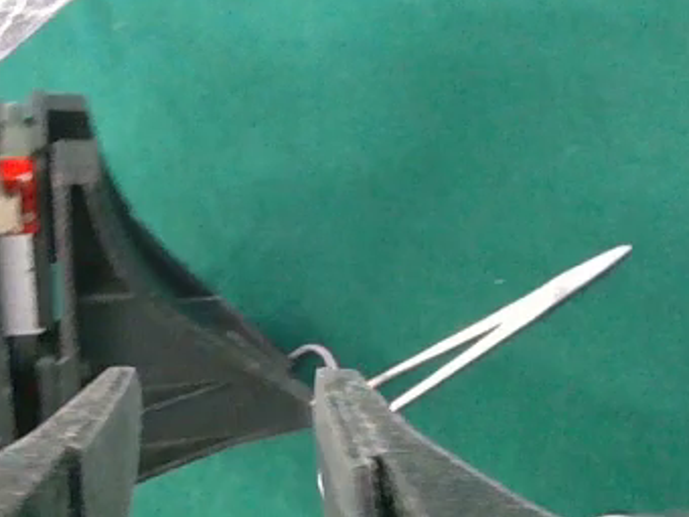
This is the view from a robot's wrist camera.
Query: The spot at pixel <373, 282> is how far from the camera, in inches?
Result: The spot at pixel <373, 282> is at a depth of 10.6 in.
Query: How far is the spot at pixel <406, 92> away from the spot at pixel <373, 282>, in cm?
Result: The 3D distance between the spot at pixel <406, 92> and the spot at pixel <373, 282> comes to 6.3 cm.
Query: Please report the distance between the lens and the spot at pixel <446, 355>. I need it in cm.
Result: The estimated depth of the spot at pixel <446, 355> from the camera is 25.3 cm.
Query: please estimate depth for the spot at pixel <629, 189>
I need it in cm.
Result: The spot at pixel <629, 189> lies at roughly 22.4 cm from the camera.
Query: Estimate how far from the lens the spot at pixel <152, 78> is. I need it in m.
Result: Measured from the camera, the spot at pixel <152, 78> is 0.336 m away.
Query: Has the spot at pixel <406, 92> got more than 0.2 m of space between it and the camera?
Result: yes
